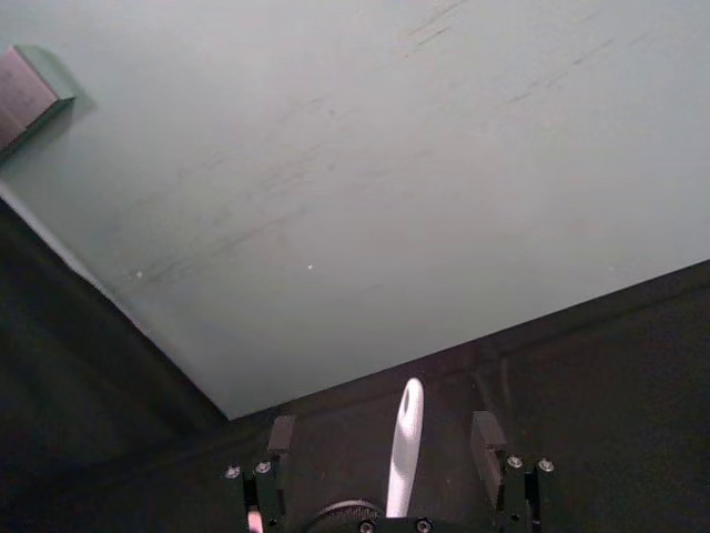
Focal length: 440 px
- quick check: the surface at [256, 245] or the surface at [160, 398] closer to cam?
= surface at [256, 245]
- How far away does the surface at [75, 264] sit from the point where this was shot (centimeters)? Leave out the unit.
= 85.3
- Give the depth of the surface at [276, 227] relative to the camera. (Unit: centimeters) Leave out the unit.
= 76.4
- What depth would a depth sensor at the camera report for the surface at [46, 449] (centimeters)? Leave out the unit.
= 80.1
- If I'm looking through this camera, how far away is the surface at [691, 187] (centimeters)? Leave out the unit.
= 64.0
